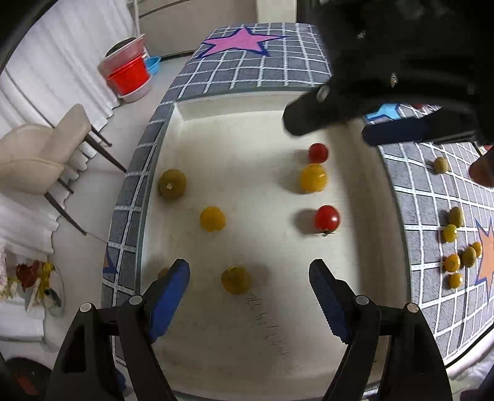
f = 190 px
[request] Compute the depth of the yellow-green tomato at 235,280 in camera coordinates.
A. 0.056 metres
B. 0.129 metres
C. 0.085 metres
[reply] B. 0.129 metres
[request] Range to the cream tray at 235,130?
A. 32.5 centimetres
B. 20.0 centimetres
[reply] B. 20.0 centimetres
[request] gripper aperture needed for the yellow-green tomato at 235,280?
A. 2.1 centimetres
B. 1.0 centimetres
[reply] A. 2.1 centimetres
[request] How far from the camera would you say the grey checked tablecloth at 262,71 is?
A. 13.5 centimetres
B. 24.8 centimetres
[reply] B. 24.8 centimetres
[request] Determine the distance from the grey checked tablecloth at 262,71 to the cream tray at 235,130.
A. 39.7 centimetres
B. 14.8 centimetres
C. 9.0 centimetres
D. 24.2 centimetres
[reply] B. 14.8 centimetres
